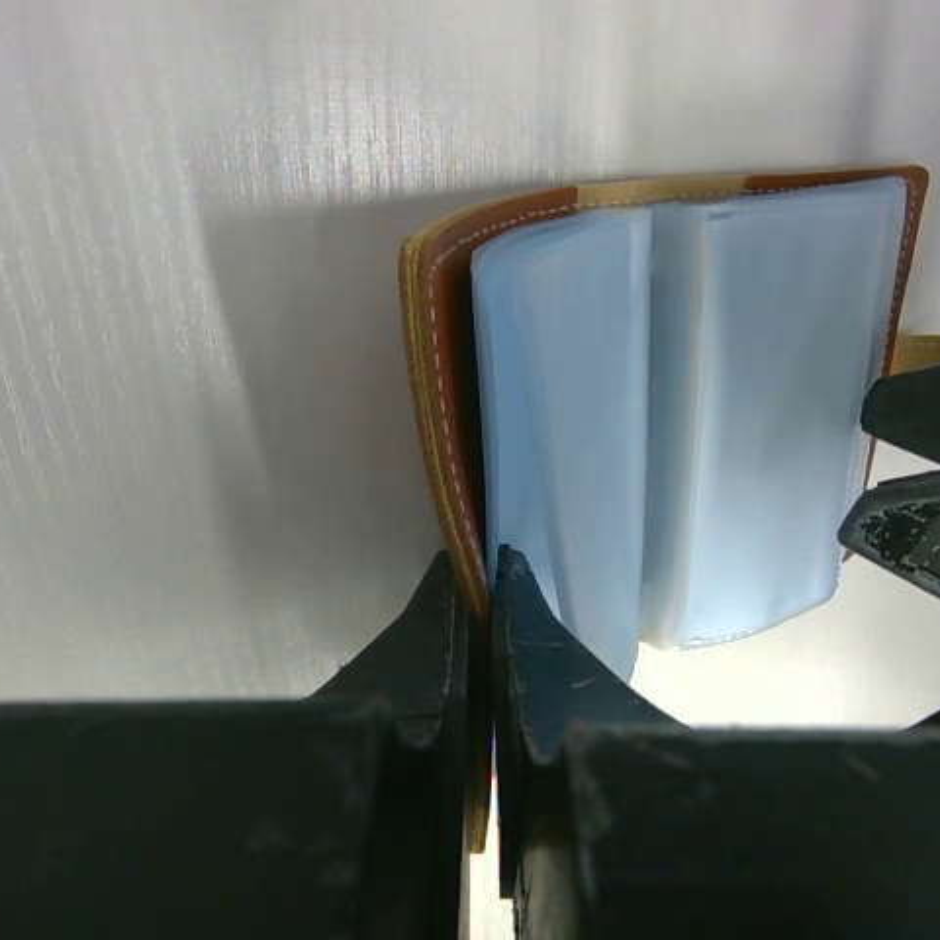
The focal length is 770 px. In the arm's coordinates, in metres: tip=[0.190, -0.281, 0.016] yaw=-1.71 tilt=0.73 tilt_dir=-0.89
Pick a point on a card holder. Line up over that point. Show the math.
Card holder: at (441, 353)
Spot straight below the gripper: (473, 560)
Gap right in the picture: about -0.020 m
Gap up in the picture: about 0.049 m
Picture right, in the arm's axes = (cos(yaw), sin(yaw)) = (cos(-1.71), sin(-1.71)) = (-0.139, -0.990)
Picture up, in the arm's axes = (-sin(yaw), cos(yaw)) = (0.990, -0.139)
Move = gap right * picture right + gap up * picture up = -0.020 * (-0.139, -0.990) + 0.049 * (0.990, -0.139) = (0.051, 0.013) m
New position = tip + move = (0.190, -0.281) + (0.051, 0.013) = (0.241, -0.268) m
Distance to move = sqrt(0.051^2 + 0.013^2) = 0.053 m
Lined up before the move (within 0.02 m)? 0.053 >= 0.02, so no
